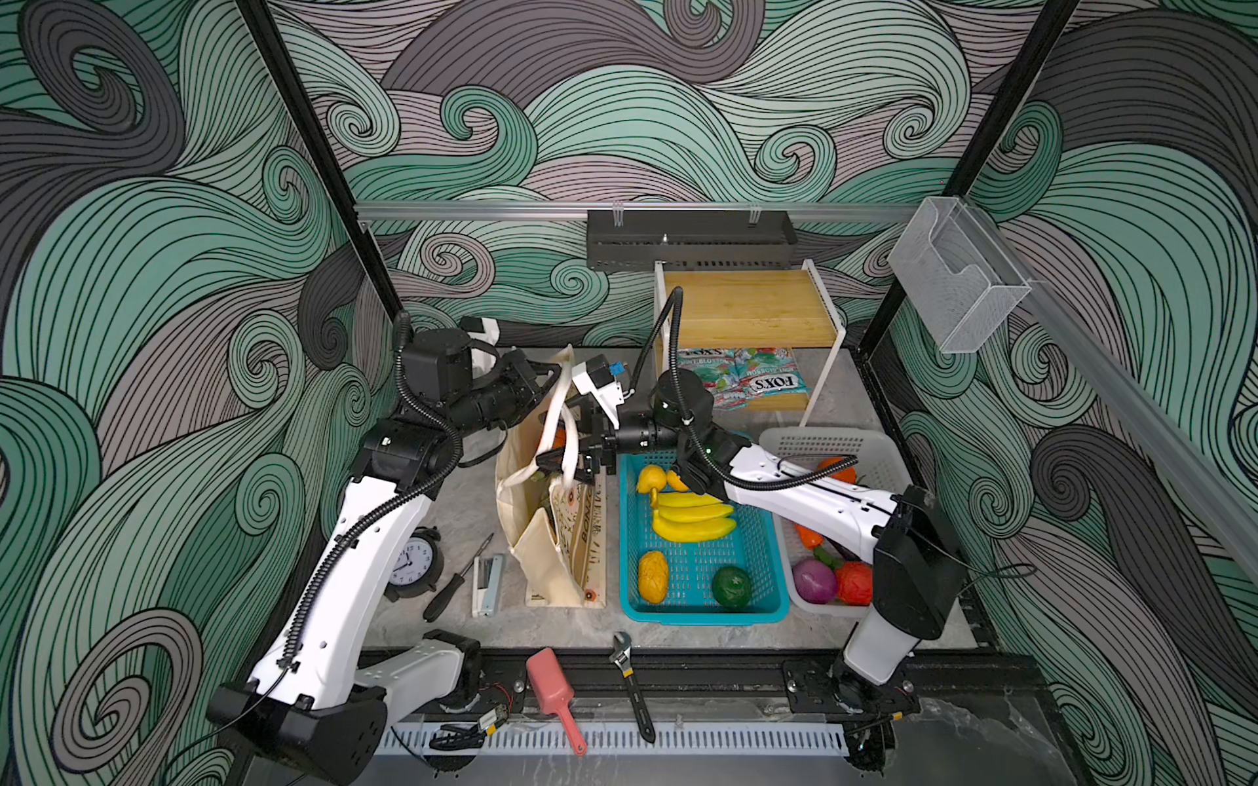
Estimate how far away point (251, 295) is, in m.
0.729
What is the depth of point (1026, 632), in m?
0.796
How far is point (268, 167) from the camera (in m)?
0.767
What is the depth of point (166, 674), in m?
0.598
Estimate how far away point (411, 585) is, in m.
0.823
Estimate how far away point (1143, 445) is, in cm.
58.9
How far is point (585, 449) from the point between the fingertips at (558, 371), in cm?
14.8
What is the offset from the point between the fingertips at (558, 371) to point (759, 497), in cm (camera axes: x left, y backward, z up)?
-24.9, 12.0, -15.2
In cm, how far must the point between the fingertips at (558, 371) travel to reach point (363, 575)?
35.2
